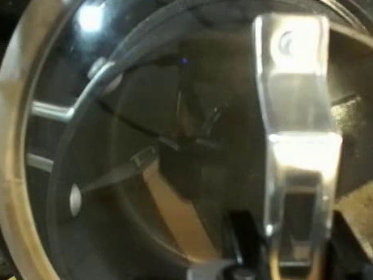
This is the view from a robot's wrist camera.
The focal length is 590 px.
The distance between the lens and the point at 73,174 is 20.0 cm.
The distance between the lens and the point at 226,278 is 12.6 cm.
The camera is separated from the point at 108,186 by 20.3 cm.
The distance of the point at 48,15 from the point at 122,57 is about 2.5 cm.
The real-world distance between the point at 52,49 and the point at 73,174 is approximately 4.2 cm.
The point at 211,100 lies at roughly 19.2 cm from the camera.
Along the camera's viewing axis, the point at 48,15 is 18.2 cm out.
